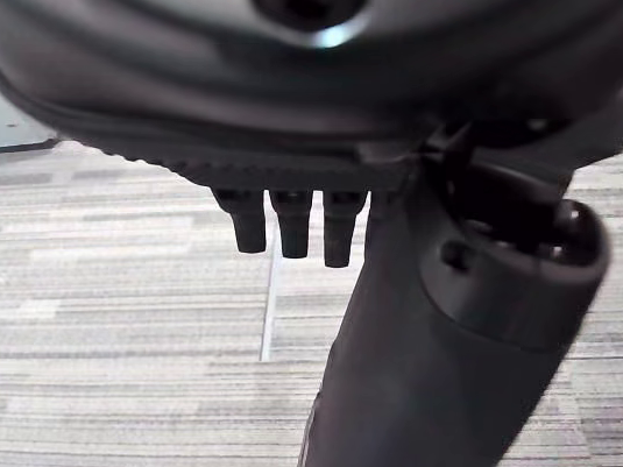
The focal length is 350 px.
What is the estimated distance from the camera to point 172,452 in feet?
1.670

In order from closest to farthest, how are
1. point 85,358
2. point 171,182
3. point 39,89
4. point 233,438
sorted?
point 39,89
point 233,438
point 85,358
point 171,182

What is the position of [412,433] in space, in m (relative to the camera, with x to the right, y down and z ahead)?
(0.025, 0.048, 0.080)

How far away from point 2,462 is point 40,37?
0.739 meters

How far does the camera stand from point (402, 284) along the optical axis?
7.3cm

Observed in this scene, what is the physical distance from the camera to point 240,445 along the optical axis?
1.647ft

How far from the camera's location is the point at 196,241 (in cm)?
71.2

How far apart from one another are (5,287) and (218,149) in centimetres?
88.6

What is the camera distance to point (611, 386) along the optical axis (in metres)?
0.488

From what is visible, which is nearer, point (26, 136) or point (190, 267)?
point (190, 267)

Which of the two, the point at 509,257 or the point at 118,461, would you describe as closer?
the point at 509,257

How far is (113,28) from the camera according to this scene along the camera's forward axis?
66 millimetres

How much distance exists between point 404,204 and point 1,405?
792 millimetres

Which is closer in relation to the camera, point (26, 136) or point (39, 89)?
point (39, 89)

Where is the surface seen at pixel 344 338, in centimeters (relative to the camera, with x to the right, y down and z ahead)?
(0.9, 2.9, 9.6)

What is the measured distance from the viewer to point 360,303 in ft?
0.287

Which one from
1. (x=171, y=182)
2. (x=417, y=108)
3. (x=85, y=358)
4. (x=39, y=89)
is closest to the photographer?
(x=417, y=108)

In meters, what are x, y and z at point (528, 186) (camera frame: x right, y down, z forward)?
(0.037, -0.008, 0.059)

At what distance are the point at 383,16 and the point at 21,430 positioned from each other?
2.538 ft

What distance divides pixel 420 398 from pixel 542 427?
0.567 meters

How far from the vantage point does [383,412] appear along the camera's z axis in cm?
8.2

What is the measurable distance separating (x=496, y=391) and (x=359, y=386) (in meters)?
0.033

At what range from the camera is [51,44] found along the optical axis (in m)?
0.070
